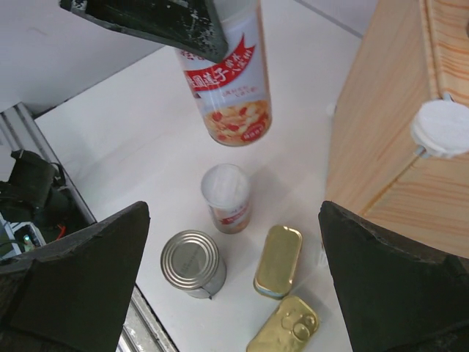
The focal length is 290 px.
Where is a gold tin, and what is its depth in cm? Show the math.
Pixel: (274, 276)
Edge pixels: (269, 296), (289, 227)
Apparent span = √((289 − 269)² + (296 − 227)²) = 72 px
Physical span ≈ 9.9 cm
Depth = focal length × physical span ÷ apparent span = 290 × 9.9 ÷ 72 = 39.9 cm
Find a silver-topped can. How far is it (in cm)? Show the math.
Pixel: (193, 264)
Edge pixels: (173, 285), (215, 243)
Apparent span = √((215 − 173)² + (285 − 243)²) = 59 px
Physical span ≈ 6.9 cm
Depth = focal length × physical span ÷ apparent span = 290 × 6.9 ÷ 59 = 33.9 cm
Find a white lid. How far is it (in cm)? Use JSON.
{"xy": [440, 125], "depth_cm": 16.2}
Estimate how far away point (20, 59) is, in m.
0.58
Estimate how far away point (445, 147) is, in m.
0.16
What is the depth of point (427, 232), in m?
0.28
